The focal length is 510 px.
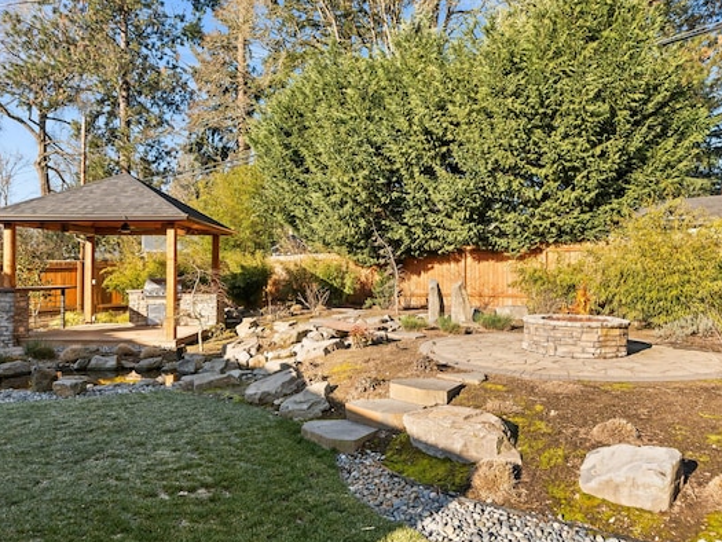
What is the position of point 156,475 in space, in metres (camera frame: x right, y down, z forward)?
(-1.53, 1.52, 3.77)

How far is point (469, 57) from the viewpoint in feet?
42.9

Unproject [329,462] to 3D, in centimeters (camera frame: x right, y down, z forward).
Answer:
(-28, 166, 442)

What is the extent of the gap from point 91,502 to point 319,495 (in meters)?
1.51

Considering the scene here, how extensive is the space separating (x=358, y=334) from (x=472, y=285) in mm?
6699

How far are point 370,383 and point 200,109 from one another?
18898 mm

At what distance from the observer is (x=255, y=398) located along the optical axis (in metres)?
6.43

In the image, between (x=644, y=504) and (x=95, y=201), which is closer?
(x=644, y=504)

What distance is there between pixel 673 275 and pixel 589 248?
2.53m

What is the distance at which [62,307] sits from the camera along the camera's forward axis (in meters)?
12.0

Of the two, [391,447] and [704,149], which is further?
[704,149]

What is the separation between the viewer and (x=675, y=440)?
4136 millimetres

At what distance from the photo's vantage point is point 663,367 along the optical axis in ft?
19.9

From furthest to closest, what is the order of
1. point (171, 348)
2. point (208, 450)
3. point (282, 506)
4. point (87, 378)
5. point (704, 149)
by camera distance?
point (704, 149)
point (171, 348)
point (87, 378)
point (208, 450)
point (282, 506)

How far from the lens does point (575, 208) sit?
12.4m

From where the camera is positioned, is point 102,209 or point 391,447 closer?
point 391,447

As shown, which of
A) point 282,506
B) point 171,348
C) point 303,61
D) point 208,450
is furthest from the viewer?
point 303,61

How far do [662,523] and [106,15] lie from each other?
25280 millimetres

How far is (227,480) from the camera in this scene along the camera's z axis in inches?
149

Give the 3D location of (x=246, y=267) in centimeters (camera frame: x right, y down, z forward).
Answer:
(-342, -10, 1517)

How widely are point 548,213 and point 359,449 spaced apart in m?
9.53

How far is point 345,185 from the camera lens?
13.9 m

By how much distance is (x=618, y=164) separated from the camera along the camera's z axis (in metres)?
11.9
